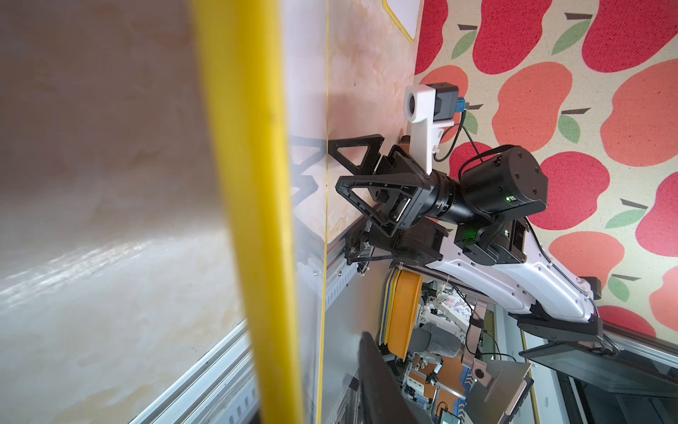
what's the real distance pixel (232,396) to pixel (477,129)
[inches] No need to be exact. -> 28 in.
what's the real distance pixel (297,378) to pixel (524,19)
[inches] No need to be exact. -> 30 in.
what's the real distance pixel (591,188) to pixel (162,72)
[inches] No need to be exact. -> 32 in.
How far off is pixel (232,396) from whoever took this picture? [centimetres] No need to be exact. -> 26 cm.
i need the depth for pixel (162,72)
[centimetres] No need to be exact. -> 14 cm.
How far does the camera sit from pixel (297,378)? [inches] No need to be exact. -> 3 in.
